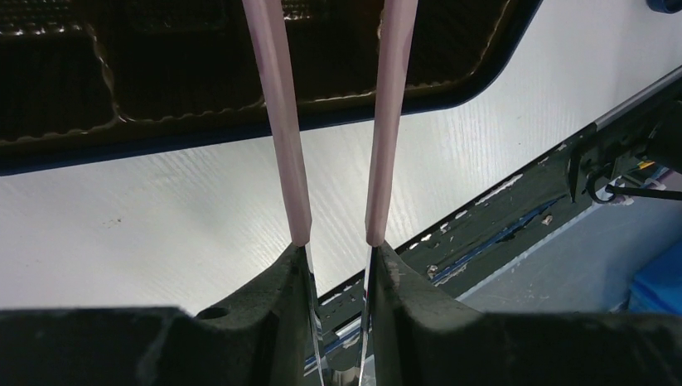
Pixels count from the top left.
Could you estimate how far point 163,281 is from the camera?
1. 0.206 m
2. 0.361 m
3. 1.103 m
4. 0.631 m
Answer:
1. 0.206 m
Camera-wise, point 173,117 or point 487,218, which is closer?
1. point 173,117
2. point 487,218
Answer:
1. point 173,117
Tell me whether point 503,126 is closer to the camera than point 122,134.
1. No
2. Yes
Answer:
1. No
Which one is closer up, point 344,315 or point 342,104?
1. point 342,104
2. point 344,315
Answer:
1. point 342,104
